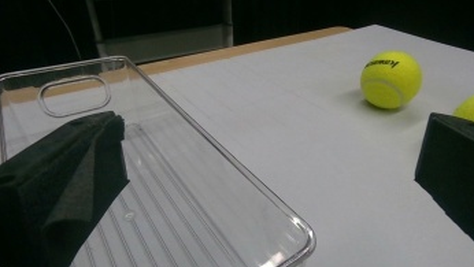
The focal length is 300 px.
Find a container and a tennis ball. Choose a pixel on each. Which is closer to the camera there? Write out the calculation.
Container: at (200, 240), depth: about 19.3 cm
Tennis ball: at (391, 75), depth: about 31.7 cm
Depths: 19.3 < 31.7
Answer: container
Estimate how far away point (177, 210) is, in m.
0.213
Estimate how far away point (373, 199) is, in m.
0.229
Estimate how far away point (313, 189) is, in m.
0.237
